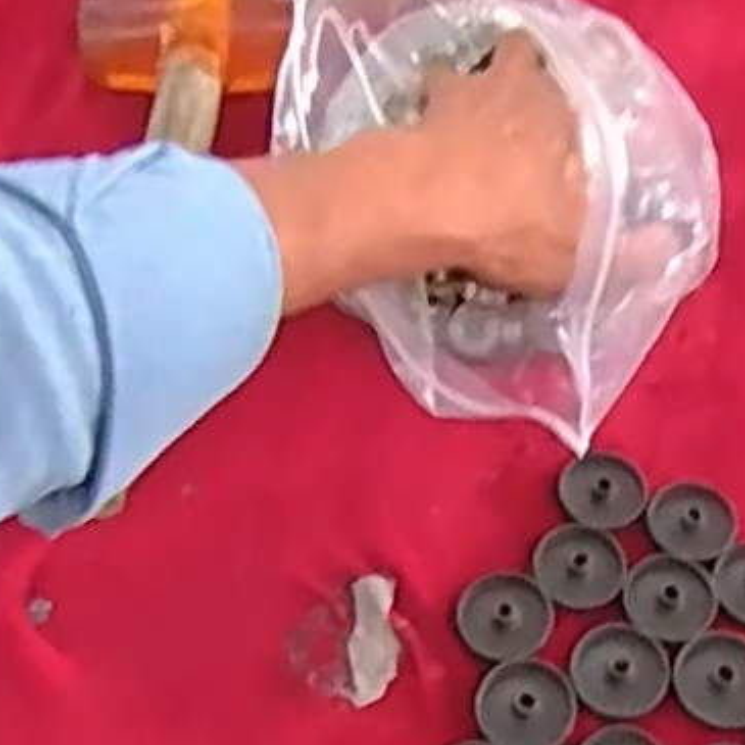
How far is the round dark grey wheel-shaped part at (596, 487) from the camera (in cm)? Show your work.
Opposite edges: (557, 492), (647, 492)
Physical size ≈ 3.5 cm
Size in the image = 647 - 557 = 90 px
Focal length ≈ 1260 px
Depth = focal length * physical size / size in the image = 1260 * 3.5 / 90 = 49.0 cm
